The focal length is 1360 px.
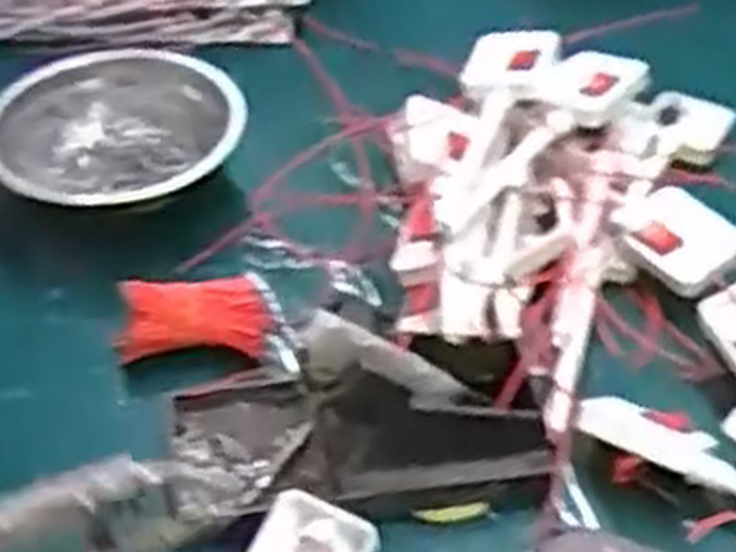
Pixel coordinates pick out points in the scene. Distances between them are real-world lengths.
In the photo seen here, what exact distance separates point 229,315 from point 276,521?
0.12 meters

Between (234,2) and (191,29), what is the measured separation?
0.099 ft

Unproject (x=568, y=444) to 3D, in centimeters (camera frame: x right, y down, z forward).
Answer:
(7.9, 6.7, 54.7)

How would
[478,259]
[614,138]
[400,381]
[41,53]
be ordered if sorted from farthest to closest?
1. [41,53]
2. [614,138]
3. [478,259]
4. [400,381]

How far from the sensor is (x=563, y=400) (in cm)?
56.0

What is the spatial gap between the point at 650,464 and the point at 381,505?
104 millimetres

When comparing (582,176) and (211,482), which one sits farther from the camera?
(582,176)

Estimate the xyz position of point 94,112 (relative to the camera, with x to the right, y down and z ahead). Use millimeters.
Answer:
(-143, -86, 706)

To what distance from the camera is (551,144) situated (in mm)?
643

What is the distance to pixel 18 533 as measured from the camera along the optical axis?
0.31 m

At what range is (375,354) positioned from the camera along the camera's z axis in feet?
1.67

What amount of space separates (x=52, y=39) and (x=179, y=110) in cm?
11.7

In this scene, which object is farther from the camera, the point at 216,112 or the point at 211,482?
the point at 216,112

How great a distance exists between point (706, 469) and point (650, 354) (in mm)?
73

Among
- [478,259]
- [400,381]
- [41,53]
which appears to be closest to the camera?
[400,381]

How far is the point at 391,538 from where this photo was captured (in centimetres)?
53.4

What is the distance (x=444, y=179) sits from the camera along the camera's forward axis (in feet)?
2.02

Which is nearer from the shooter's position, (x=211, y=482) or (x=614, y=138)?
(x=211, y=482)

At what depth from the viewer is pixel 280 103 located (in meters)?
0.75

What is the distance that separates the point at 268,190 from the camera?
66.0cm

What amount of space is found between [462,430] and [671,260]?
14.5 centimetres

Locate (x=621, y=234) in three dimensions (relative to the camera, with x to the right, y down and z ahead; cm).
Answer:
(11.2, -1.8, 60.7)

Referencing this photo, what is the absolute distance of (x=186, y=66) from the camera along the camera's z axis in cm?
70.7
